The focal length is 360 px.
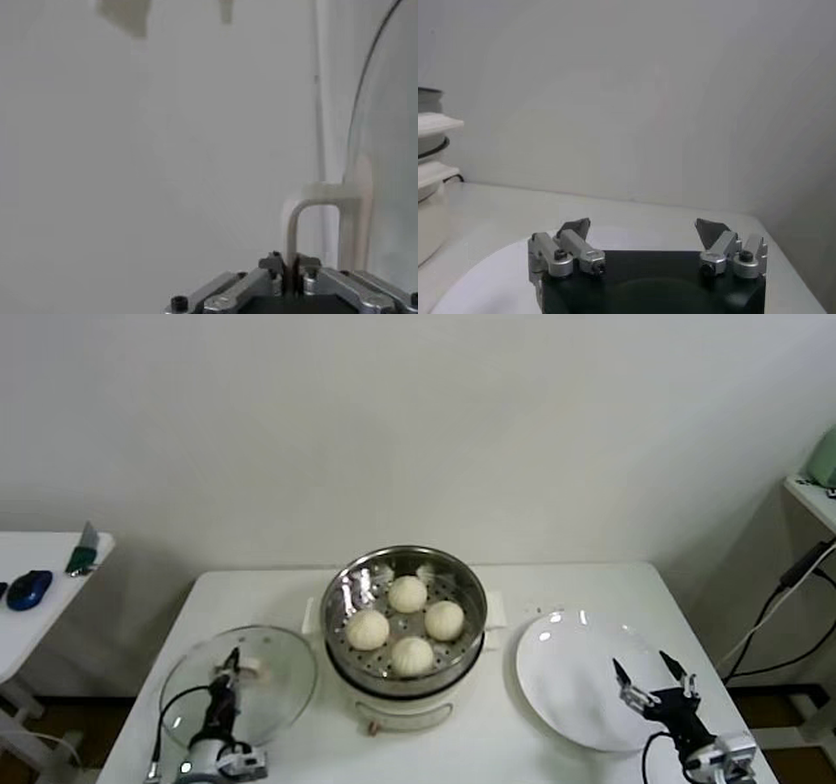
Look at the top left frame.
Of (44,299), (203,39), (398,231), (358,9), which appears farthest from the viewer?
(44,299)

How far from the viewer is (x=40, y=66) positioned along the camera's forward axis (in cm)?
51.7

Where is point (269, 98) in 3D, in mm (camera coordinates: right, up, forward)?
(86, 81, 509)

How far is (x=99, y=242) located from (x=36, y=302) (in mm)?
125

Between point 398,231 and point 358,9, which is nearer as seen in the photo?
point 398,231

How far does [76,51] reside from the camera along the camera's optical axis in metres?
0.513

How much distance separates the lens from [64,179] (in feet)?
1.744

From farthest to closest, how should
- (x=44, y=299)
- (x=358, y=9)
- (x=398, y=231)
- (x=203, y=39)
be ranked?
(x=44, y=299) > (x=203, y=39) > (x=358, y=9) > (x=398, y=231)

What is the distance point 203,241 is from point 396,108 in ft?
1.141

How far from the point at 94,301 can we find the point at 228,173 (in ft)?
0.886

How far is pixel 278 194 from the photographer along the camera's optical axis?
0.523 meters

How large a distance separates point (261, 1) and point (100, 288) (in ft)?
1.514

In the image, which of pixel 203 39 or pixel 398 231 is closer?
pixel 398 231

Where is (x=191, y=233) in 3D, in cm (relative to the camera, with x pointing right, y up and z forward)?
(-2.4, -11.1, 53.3)

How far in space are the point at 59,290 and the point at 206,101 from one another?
342 millimetres

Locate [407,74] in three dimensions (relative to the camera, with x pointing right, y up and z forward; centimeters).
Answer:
(14.2, 6.0, 24.4)

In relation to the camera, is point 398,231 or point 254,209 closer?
point 398,231

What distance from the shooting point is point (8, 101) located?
1.720 ft

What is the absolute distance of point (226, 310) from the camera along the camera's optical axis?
152mm

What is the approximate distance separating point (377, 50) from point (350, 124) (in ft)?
0.323

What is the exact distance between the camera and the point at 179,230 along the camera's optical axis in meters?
0.533

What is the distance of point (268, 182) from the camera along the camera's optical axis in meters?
0.521

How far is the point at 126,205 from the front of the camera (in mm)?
532
